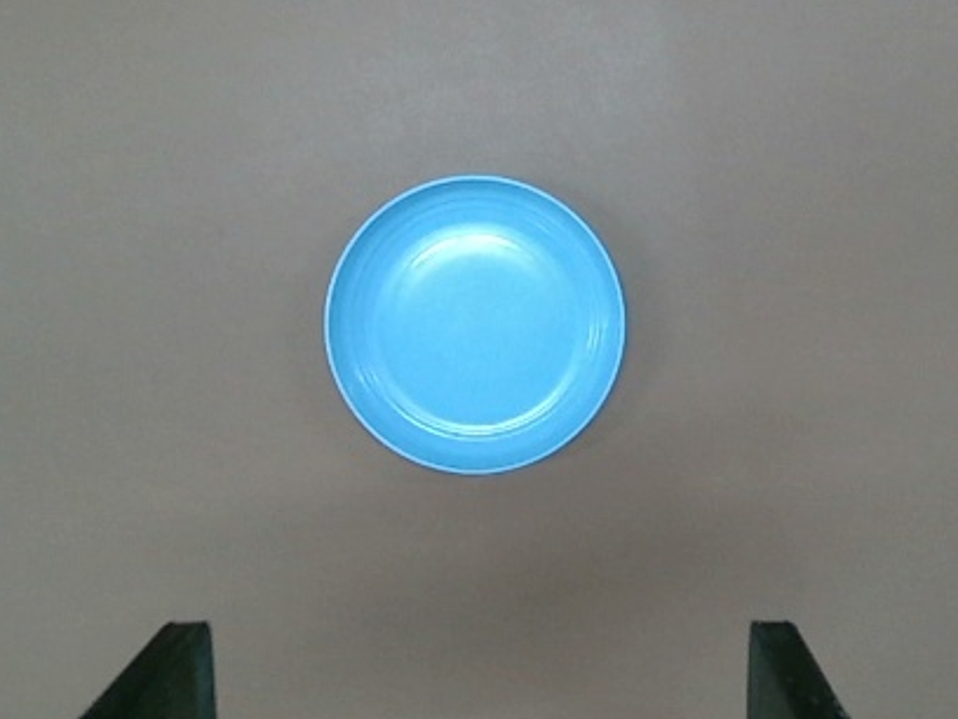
The width of the blue plate is 19.7 cm.
The range from the camera to the blue plate is 61.7 cm.
